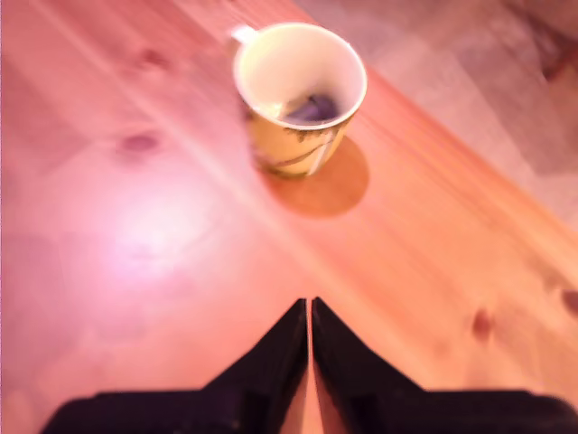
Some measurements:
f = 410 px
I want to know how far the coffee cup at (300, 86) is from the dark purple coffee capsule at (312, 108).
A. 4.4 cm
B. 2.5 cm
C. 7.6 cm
B.
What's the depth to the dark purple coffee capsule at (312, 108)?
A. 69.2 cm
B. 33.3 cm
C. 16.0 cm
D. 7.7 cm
B.
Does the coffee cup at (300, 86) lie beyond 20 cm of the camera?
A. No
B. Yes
B.
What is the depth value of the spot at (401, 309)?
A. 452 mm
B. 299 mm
B.
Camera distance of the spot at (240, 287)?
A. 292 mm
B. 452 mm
A.
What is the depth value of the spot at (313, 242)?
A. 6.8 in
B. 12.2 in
B.
